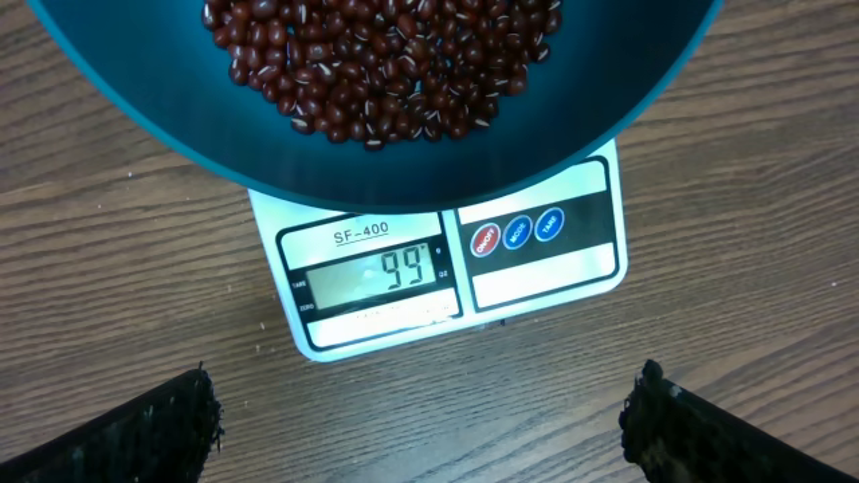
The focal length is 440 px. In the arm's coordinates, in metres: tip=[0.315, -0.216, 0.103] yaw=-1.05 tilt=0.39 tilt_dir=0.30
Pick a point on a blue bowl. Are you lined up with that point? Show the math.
Blue bowl: at (138, 44)
Spot straight below the gripper: (409, 304)
Error right in the image ≈ -0.073 m
Error up in the image ≈ 0.081 m
Image right, in the arm's axes = (cos(yaw), sin(yaw)) = (cos(-1.05), sin(-1.05)) = (0.498, -0.867)
Image up, in the arm's axes = (-sin(yaw), cos(yaw)) = (0.867, 0.498)
Move = error right × image right + error up × image up = -0.073 × (0.498, -0.867) + 0.081 × (0.867, 0.498) = (0.034, 0.104) m
New position = tip + move = (0.315, -0.216) + (0.034, 0.104) = (0.349, -0.112) m
Distance to move = √(0.034² + 0.104²) = 0.109 m
Lined up (within 0.02 m)? 0.109 ≥ 0.02, so no
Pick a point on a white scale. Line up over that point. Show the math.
White scale: at (392, 279)
Spot straight below the gripper: (409, 304)
Error right in the image ≈ -0.007 m
Error up in the image ≈ 0.011 m
Image right, in the arm's axes = (cos(yaw), sin(yaw)) = (cos(-1.05), sin(-1.05)) = (0.498, -0.867)
Image up, in the arm's axes = (-sin(yaw), cos(yaw)) = (0.867, 0.498)
Move = error right × image right + error up × image up = -0.007 × (0.498, -0.867) + 0.011 × (0.867, 0.498) = (0.006, 0.012) m
New position = tip + move = (0.315, -0.216) + (0.006, 0.012) = (0.321, -0.204) m
Distance to move = √(0.006² + 0.012²) = 0.013 m
Lined up before moving (within 0.02 m)? 0.013 < 0.02, so yes
